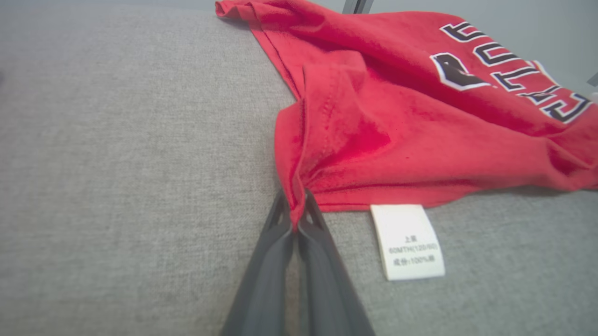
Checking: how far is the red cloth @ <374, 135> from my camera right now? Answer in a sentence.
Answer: That's 0.119 meters.
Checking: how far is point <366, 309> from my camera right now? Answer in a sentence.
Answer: That's 0.082 meters.
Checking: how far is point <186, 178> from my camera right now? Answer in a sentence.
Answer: That's 0.099 meters.
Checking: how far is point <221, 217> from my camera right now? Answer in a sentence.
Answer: That's 0.092 meters.
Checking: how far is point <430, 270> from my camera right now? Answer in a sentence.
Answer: That's 0.093 meters.
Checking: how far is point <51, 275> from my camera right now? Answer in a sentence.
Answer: That's 0.070 meters.
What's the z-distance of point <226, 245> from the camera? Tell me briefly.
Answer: 0.086 meters.
